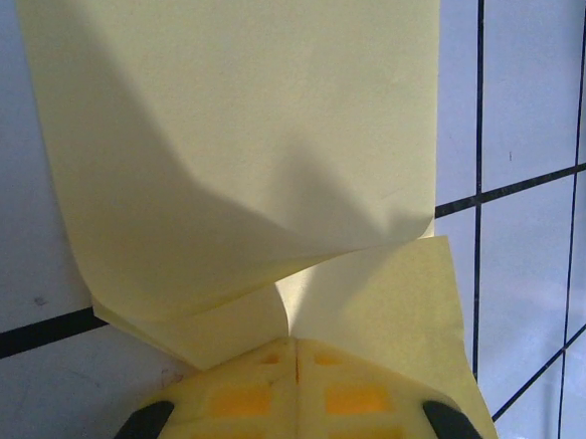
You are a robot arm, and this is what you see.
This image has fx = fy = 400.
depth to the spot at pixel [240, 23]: 77 mm
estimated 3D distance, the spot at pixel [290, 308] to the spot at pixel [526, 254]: 134 mm
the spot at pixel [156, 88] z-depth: 69 mm
